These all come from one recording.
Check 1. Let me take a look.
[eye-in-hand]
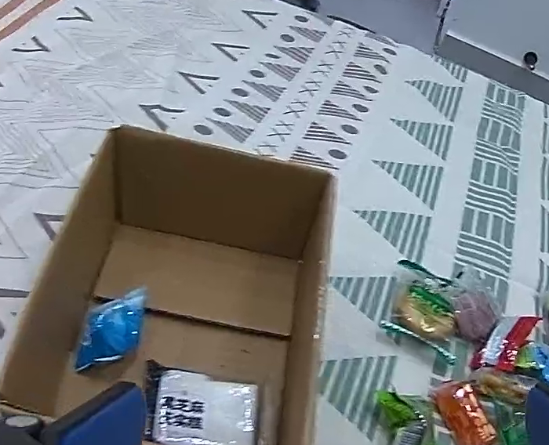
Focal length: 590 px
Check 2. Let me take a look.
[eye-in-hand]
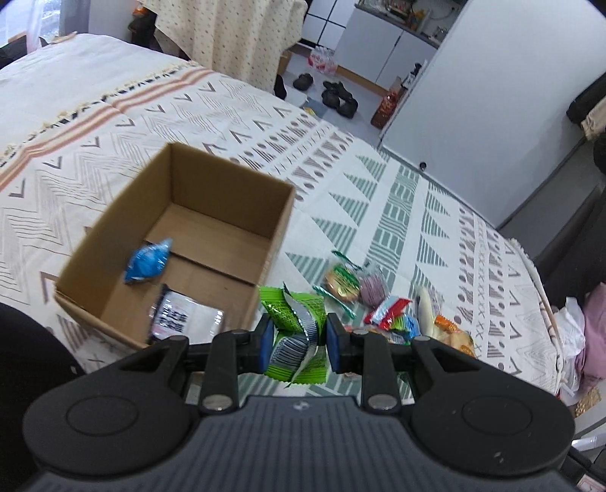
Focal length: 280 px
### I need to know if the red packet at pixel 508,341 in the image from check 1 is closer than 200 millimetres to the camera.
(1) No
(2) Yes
(1)

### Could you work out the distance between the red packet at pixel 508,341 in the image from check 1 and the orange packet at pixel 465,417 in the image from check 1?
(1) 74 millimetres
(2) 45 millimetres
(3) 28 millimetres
(1)

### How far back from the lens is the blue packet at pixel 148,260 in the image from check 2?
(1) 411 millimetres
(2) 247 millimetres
(2)

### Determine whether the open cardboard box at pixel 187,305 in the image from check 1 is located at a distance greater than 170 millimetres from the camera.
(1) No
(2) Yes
(2)

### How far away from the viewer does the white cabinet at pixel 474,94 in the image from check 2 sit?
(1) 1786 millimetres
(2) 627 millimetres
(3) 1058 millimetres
(3)

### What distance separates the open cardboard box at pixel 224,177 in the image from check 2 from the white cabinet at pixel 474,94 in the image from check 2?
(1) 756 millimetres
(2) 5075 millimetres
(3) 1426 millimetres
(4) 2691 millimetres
(3)

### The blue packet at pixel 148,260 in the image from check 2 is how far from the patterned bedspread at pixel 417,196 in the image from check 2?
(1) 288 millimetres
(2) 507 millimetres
(2)

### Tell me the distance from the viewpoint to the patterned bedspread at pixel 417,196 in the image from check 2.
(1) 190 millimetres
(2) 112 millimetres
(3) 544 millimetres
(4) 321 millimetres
(3)

